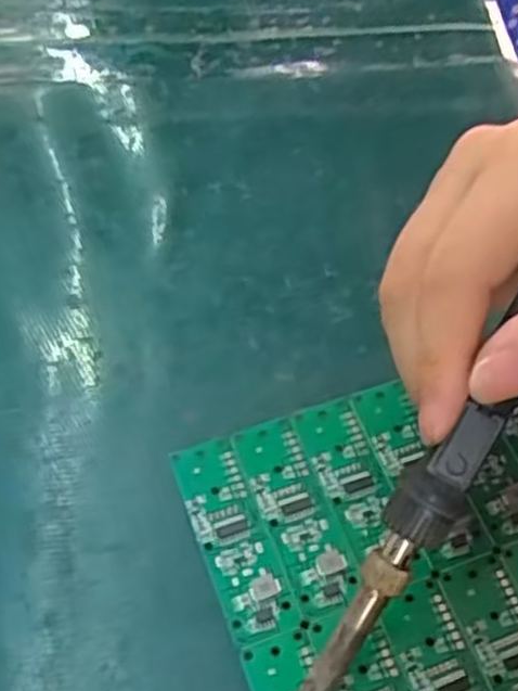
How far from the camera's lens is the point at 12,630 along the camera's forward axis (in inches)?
9.65

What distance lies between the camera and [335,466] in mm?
262

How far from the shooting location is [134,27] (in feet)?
1.338

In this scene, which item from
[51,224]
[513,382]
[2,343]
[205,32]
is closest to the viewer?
[513,382]

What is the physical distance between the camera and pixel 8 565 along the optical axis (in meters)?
0.257

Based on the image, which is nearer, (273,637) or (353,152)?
(273,637)

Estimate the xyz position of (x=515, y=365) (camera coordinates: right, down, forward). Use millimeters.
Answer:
(61, 5, 187)

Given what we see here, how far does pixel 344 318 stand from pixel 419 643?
130mm

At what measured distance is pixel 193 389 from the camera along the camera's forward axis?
29.3cm

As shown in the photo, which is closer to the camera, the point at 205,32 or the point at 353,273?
the point at 353,273

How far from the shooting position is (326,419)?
10.67 inches

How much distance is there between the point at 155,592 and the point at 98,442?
5.9cm

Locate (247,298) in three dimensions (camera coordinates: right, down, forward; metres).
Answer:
(-0.004, -0.017, 0.318)

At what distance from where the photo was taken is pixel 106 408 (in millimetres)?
289

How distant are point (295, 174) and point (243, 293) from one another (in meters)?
0.068

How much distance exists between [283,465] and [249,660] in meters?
0.064

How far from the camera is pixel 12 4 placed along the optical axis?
0.410 m

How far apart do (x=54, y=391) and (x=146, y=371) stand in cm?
3.3

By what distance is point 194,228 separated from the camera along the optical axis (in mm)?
337

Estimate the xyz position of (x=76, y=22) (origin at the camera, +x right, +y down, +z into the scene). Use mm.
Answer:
(-85, -150, 408)

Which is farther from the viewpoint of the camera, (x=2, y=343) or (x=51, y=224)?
(x=51, y=224)

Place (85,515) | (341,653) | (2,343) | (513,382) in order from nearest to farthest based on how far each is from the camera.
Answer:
(513,382) → (341,653) → (85,515) → (2,343)

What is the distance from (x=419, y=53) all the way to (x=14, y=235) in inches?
8.19
